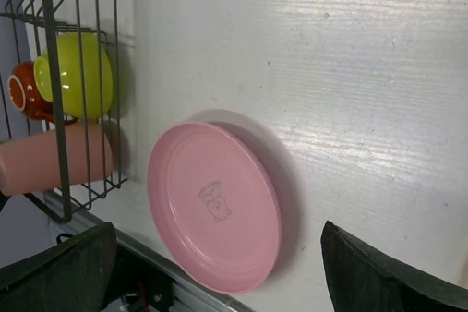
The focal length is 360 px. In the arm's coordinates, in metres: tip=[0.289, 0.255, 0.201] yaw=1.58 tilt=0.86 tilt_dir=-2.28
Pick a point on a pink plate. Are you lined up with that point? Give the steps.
Pink plate: pixel (213, 202)
Where the gripper would land if lowered straight down: (385, 148)
Error right in the image ≈ -0.180 m
Error up in the image ≈ -0.091 m
Image right, in the arm's axes = (cos(yaw), sin(yaw)) = (cos(1.58), sin(1.58)) = (-0.009, 1.000)
Image up, in the arm's axes = (-sin(yaw), cos(yaw)) = (-1.000, -0.009)
Move = error right × image right + error up × image up = -0.180 × (-0.009, 1.000) + (-0.091) × (-1.000, -0.009) = (0.093, -0.179) m
Target = tip + move = (0.289, 0.255) + (0.093, -0.179) = (0.382, 0.076) m
Length of the move = √(0.093² + (-0.179)²) = 0.202 m
Lined up (within 0.02 m)? 0.202 ≥ 0.02, so no
